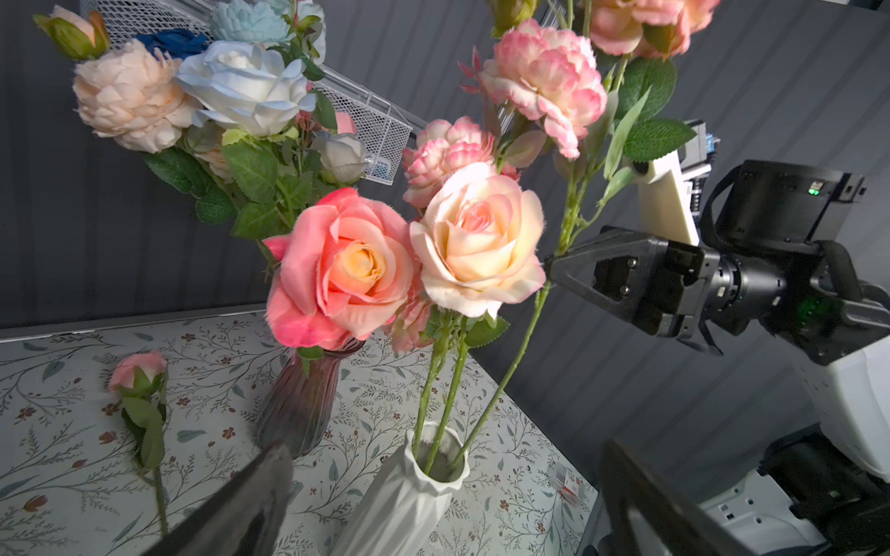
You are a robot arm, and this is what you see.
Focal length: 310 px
Question: Would it be accurate to say the tall peach-pink rose seen at (341,282) is farther from the camera than the white ribbed vase? Return JSON.
Answer: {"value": "no"}

Question: Does the tall peach-pink rose seen at (341,282) fail to be nearer the lens than the white ribbed vase? Return JSON.
Answer: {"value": "no"}

